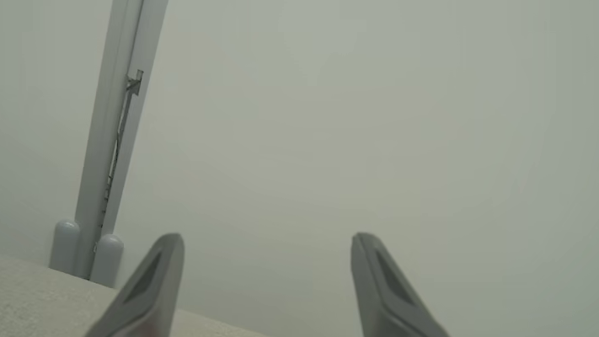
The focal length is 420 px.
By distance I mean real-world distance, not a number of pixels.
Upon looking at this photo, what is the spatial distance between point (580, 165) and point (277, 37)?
47.4 centimetres

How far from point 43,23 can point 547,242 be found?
2.621 ft

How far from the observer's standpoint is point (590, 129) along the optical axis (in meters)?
0.625

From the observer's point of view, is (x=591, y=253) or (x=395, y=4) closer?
(x=395, y=4)

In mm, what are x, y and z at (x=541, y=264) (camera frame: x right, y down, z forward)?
(379, 152, 676)

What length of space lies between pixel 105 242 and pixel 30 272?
1.015ft

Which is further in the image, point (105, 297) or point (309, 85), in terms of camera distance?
point (309, 85)

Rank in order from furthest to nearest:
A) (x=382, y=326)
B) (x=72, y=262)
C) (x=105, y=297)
(x=72, y=262) → (x=105, y=297) → (x=382, y=326)

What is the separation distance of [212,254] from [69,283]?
12.61 inches

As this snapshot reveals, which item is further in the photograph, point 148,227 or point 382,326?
point 148,227

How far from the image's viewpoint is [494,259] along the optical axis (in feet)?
2.197

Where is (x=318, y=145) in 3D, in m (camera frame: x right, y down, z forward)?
(0.025, -0.033, 0.610)

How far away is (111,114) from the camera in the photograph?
585mm

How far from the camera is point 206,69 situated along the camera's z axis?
0.575m

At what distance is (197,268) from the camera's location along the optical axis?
64.9 centimetres

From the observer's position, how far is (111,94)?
57.7 centimetres

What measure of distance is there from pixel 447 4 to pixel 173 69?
1.217 feet

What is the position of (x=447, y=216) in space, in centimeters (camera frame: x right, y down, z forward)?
(22.2, 7.3, 64.7)

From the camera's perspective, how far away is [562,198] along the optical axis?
0.649 meters

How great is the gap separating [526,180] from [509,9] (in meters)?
0.239

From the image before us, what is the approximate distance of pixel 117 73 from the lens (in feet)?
1.871

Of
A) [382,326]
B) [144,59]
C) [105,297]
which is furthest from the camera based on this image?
[144,59]

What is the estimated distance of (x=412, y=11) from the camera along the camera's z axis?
57.3cm
